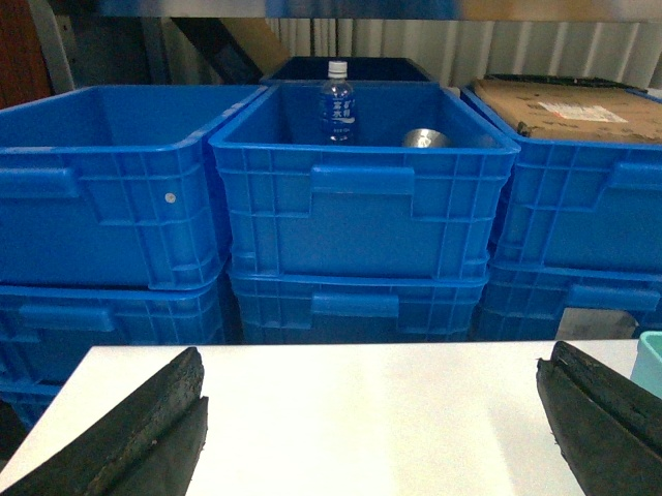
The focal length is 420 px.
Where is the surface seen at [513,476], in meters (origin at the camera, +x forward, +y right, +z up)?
(0.340, 0.140, -0.179)

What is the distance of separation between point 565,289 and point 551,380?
488mm

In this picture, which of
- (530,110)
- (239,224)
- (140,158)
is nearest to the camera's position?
(140,158)

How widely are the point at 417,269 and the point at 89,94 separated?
2.018 feet

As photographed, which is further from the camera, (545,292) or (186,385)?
(545,292)

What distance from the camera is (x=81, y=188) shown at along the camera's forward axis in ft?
1.320

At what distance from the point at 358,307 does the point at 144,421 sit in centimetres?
42.6

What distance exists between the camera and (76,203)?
41.2 cm

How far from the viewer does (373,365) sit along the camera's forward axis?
445 mm

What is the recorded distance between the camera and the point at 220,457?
1.163ft

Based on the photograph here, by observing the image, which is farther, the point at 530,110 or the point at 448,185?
the point at 530,110

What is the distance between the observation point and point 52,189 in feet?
1.301

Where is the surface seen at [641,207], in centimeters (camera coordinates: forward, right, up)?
(47.3, 34.0, 5.8)

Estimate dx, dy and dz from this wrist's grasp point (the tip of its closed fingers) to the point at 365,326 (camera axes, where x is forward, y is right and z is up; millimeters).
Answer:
(429, 22, -63)

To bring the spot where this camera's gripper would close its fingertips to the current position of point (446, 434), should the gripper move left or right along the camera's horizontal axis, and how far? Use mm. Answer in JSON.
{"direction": "right", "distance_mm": 85}

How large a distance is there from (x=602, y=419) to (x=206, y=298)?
44.9 cm

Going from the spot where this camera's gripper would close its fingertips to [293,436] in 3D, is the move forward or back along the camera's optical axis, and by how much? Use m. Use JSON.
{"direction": "forward", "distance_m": 0.272}

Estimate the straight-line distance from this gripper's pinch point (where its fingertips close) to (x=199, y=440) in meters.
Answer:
0.052

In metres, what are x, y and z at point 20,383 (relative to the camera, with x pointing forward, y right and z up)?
(0.544, -0.417, -0.164)

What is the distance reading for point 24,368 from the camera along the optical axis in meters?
0.527

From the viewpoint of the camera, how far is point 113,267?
1.493 ft

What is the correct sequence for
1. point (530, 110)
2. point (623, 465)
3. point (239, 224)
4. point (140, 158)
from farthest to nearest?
point (530, 110)
point (239, 224)
point (140, 158)
point (623, 465)

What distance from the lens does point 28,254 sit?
17.71 inches

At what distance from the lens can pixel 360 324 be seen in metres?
0.528

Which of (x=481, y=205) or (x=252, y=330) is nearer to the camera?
(x=481, y=205)

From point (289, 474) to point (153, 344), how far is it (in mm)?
254

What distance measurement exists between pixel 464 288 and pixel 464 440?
182 millimetres
